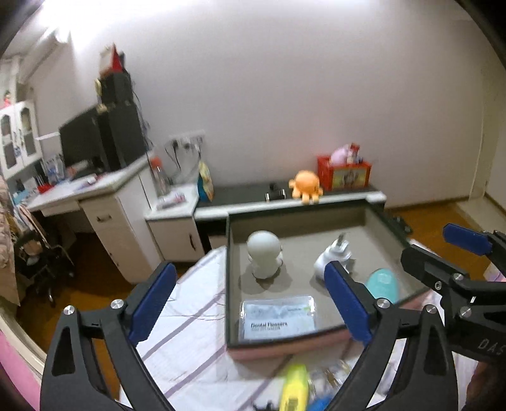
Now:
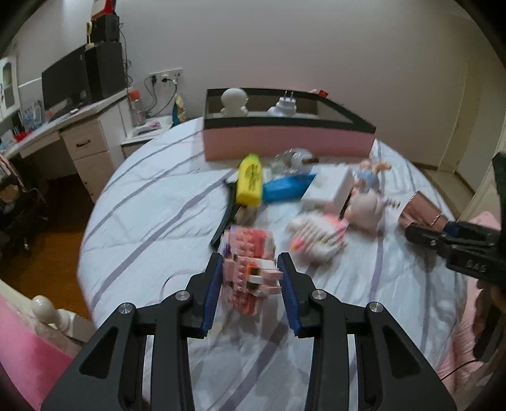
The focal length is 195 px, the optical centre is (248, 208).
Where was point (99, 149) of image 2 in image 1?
[121, 226]
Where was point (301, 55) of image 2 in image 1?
[329, 106]
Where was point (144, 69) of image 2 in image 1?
[163, 131]
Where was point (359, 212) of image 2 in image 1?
out of view
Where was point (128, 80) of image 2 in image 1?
[147, 143]
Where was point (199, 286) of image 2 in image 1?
on the gripper
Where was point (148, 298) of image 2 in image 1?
out of view
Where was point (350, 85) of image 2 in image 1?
[381, 132]
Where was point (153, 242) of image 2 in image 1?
out of view
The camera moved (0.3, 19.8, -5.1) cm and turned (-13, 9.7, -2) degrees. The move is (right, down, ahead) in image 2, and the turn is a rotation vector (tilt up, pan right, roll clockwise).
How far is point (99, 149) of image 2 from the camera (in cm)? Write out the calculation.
In image 1: (121, 226)
Lens distortion: too large to triangulate
Depth by eye ~ 77.5 cm
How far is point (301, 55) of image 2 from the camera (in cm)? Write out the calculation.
In image 1: (329, 106)
Lens distortion: too large to triangulate
Depth by eye ~ 101.8 cm
